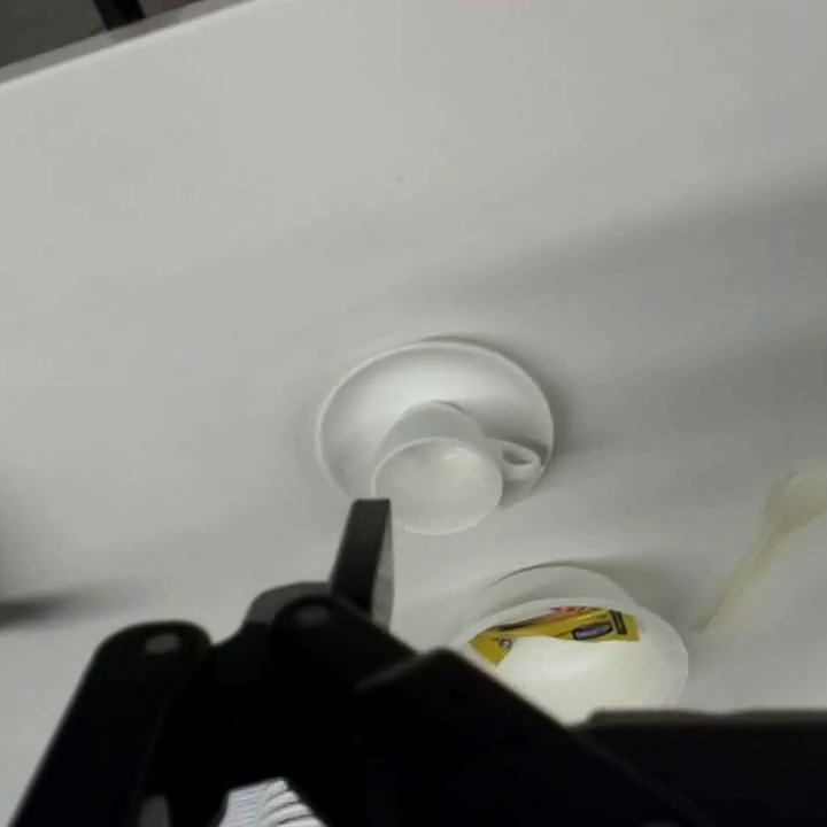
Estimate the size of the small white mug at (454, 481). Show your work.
Actual size ≈ 6.7 cm
Edge pixels: (381, 440), (497, 505)
Size in pixels = √((497 − 381)² + (505 − 440)²) = 133 px
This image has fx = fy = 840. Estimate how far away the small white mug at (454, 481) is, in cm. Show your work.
Distance from the camera = focal length × actual size ÷ size in pixels = 840 × 6.7 ÷ 133 = 42.3 cm
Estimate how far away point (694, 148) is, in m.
0.358
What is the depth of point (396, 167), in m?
0.355
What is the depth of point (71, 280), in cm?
38.1
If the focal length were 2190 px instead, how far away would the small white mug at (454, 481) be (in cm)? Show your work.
Distance from the camera = focal length × actual size ÷ size in pixels = 2190 × 6.7 ÷ 133 = 110.3 cm
